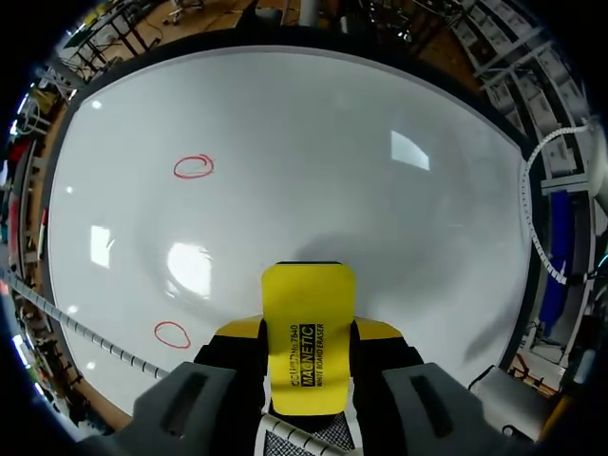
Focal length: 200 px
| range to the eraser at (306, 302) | 9.0 centimeters |
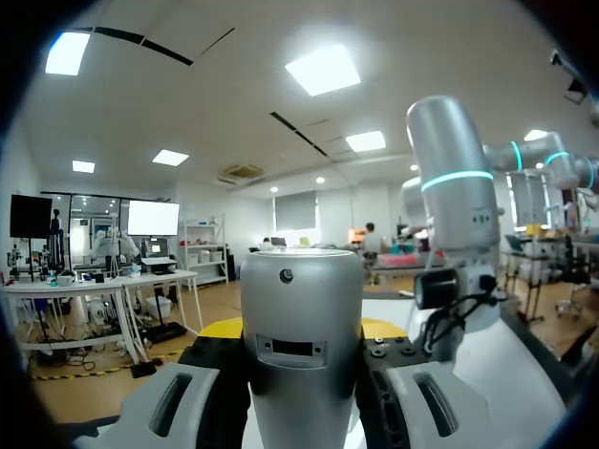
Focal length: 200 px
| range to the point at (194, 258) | 406.2 centimeters |
